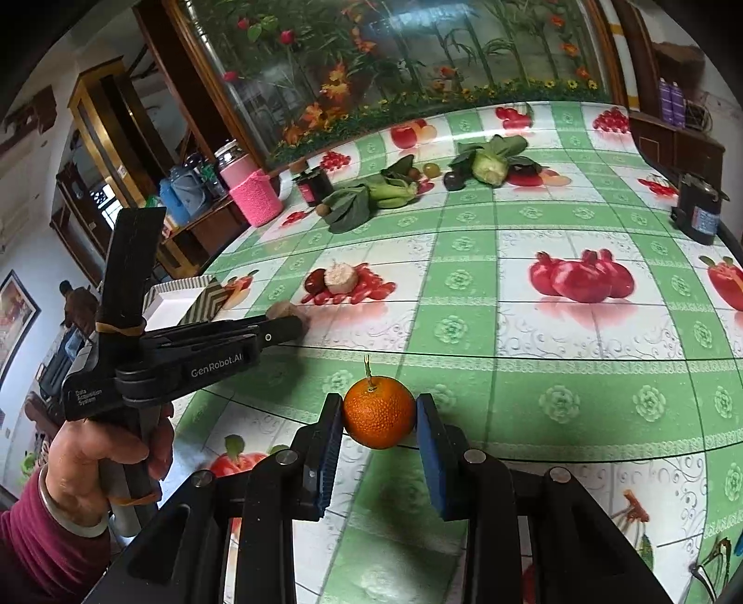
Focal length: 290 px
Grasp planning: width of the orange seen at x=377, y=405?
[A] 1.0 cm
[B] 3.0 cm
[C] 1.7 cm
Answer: [B] 3.0 cm
